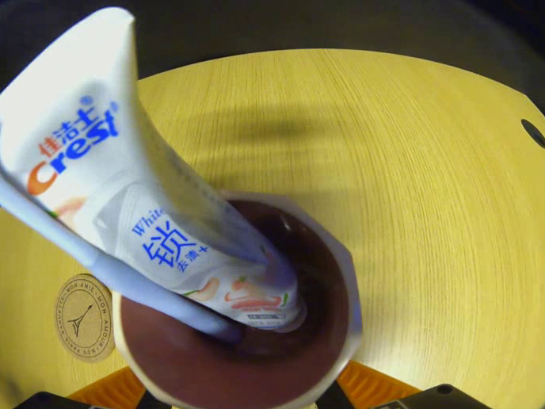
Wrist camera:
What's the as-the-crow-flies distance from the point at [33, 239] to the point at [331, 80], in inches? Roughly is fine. 16in
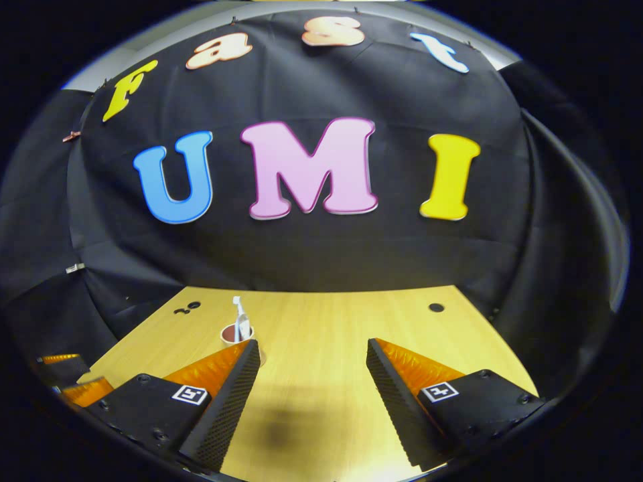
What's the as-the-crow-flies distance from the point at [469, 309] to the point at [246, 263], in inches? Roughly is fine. 31in
